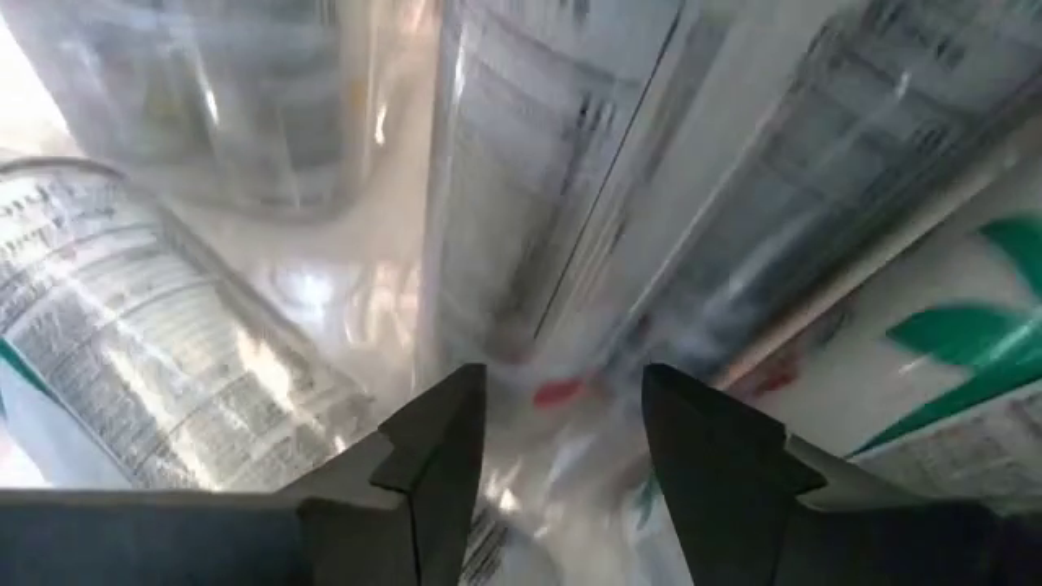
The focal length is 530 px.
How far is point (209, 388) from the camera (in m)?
0.110
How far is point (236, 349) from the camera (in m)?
0.117
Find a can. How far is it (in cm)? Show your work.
Position in the image: (153, 355)
Endpoints: (70, 426), (219, 262)
Span in pixels = √((219 - 70)² + (426 - 262)²) = 222 px
Actual span ≈ 4.7 cm
Depth = focal length × actual span / span in pixels = 530 × 4.7 / 222 = 11.2 cm
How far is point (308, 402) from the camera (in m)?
0.115
